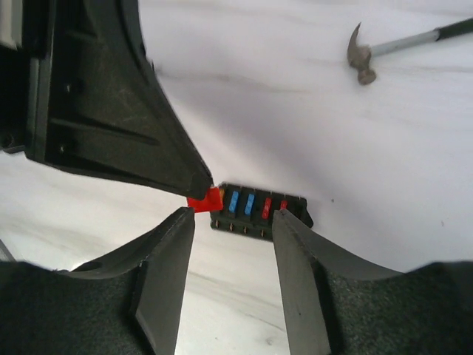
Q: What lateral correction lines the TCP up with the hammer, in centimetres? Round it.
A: right by 15
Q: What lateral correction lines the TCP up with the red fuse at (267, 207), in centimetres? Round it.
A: right by 3
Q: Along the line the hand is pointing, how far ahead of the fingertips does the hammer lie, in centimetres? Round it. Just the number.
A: 26
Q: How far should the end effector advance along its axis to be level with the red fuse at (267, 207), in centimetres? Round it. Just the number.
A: 7
